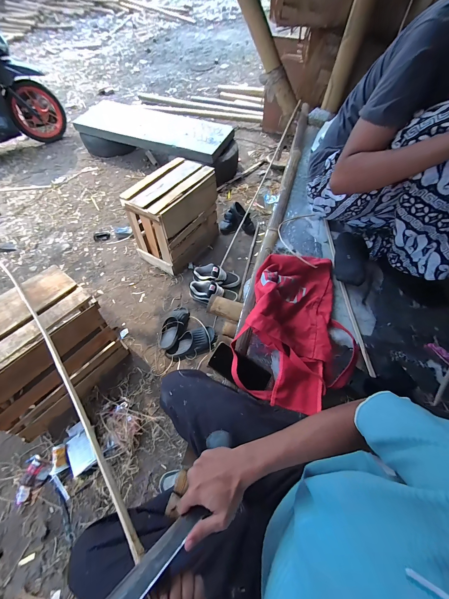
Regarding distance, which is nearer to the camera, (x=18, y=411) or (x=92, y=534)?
(x=92, y=534)

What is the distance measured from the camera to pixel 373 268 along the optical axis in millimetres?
806

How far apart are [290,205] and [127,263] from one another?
1.078 meters

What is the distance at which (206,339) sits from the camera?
1169 mm

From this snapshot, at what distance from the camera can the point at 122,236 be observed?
5.445 ft

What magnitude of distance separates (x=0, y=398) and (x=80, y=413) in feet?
1.957

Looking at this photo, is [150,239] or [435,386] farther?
[150,239]

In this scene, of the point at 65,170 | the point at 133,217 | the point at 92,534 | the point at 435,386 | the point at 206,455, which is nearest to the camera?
the point at 206,455

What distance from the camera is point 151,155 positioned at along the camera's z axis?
6.919 ft

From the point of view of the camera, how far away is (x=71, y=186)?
1.972m

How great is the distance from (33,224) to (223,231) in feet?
4.563

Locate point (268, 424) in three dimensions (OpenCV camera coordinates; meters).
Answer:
(0.095, 0.270, 0.514)

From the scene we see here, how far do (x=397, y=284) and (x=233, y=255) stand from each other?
3.095 feet

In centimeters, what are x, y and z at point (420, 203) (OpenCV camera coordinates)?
(46.4, -22.8, 56.2)

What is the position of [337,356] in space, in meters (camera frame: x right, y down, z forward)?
(0.319, 0.160, 0.670)

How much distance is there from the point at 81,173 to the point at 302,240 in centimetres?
211.3

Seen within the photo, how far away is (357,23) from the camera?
927 mm

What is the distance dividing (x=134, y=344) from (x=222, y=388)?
0.782 metres

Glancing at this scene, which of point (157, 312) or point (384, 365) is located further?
point (157, 312)

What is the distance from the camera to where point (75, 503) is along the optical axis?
887mm

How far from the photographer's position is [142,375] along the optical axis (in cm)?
113.5

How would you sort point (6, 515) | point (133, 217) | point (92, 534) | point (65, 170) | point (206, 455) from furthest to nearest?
point (65, 170) → point (133, 217) → point (6, 515) → point (92, 534) → point (206, 455)

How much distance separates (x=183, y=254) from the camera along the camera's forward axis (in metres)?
1.445
